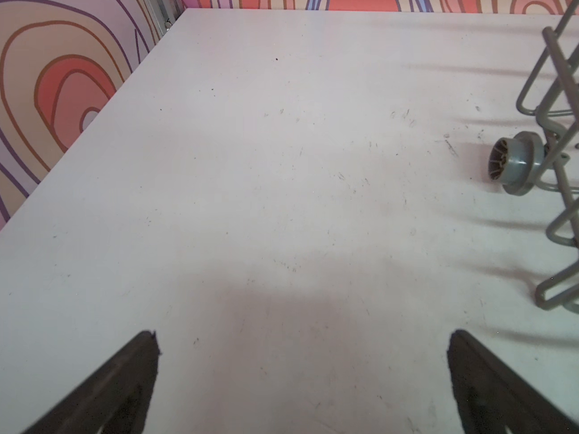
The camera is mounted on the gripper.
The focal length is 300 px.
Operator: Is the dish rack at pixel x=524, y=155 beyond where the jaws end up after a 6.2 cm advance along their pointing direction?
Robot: yes
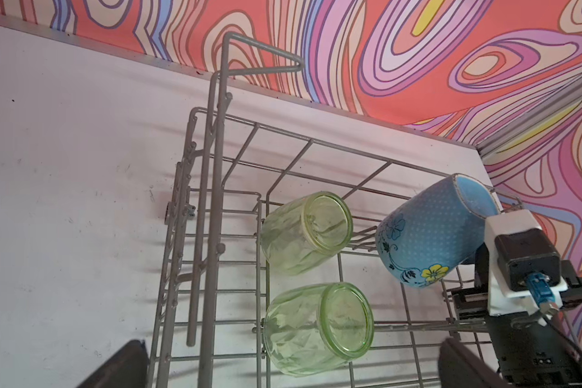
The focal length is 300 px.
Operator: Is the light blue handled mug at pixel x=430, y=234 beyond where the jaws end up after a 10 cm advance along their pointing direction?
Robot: yes
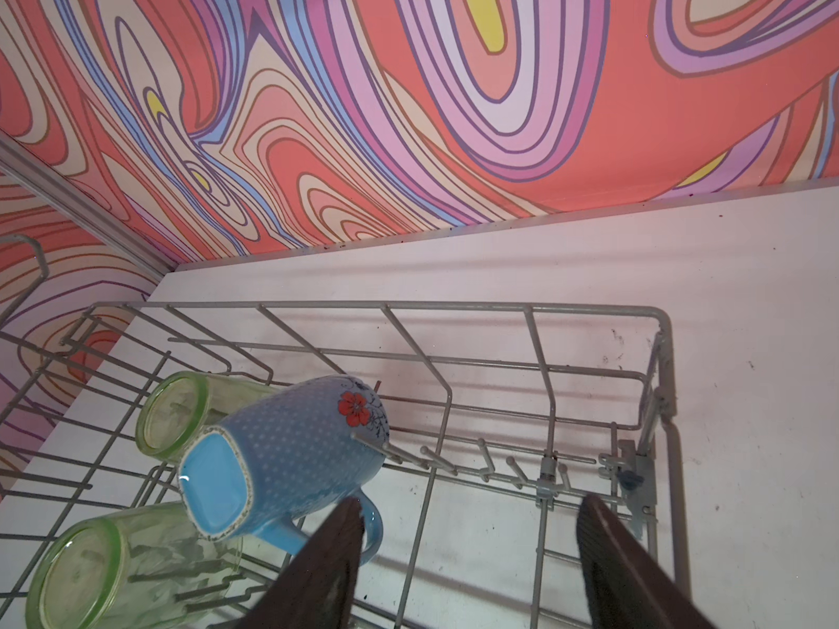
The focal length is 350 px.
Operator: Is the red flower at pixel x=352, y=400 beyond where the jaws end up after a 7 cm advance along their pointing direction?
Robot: yes
